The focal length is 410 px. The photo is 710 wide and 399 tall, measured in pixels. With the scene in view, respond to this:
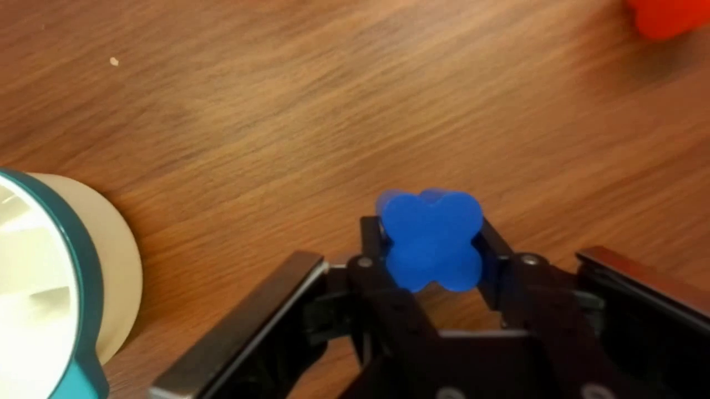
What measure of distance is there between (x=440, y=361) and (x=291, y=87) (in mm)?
192

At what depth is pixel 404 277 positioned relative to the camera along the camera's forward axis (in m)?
0.119

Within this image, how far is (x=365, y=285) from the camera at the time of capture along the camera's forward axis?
112 millimetres

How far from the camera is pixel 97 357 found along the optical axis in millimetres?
202

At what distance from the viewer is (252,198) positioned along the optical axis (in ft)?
0.782

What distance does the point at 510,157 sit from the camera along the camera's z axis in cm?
22.7

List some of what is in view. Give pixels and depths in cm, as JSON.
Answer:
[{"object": "blue block", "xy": [434, 247], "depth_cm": 14.9}]

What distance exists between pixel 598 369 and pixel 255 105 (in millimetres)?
211

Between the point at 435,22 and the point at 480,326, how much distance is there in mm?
172

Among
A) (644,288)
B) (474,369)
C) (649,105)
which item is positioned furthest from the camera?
(649,105)

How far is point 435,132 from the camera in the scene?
230 millimetres

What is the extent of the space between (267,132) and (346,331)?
0.147 metres

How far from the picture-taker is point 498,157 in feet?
0.746

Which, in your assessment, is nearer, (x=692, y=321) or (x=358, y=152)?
(x=692, y=321)

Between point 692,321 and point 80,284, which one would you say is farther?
point 80,284

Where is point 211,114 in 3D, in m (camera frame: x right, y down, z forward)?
(-0.086, -0.051, 0.239)

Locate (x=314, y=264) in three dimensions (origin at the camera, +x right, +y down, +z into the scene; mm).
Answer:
(-13, 19, 122)

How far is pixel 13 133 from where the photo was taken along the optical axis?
24.8cm
